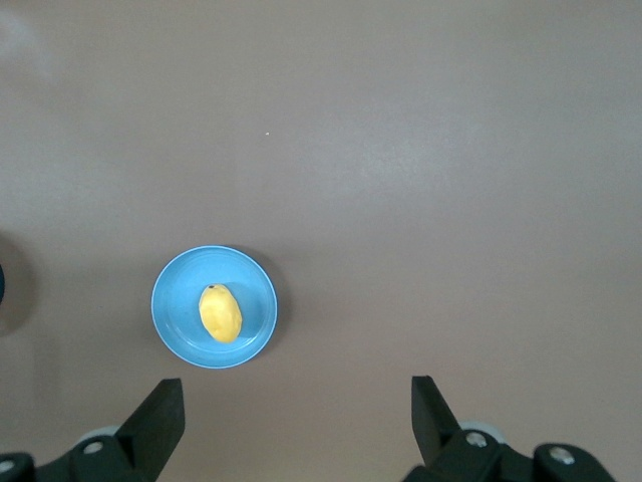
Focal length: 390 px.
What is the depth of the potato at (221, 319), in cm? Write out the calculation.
True size ≈ 9.0 cm
Endpoints: (209, 287), (231, 342)
Size in the image = √((231 − 209)² + (342 − 287)²) = 59 px
Distance from the camera = focal length × true size ÷ size in the image = 390 × 9.0 ÷ 59 = 59.5 cm
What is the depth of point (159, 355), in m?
0.636
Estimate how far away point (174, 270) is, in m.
0.609
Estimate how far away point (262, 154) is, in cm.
60.0
